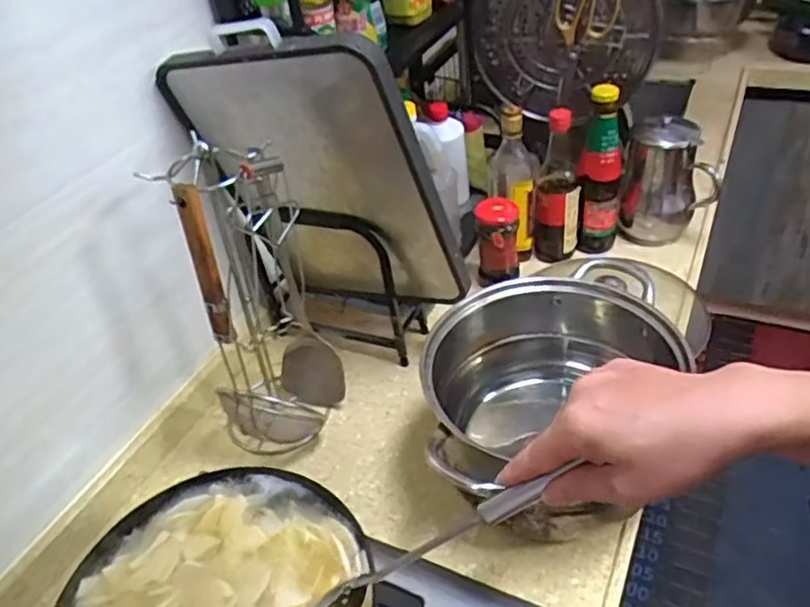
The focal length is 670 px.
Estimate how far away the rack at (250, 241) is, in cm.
80.3
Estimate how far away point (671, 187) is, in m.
1.036
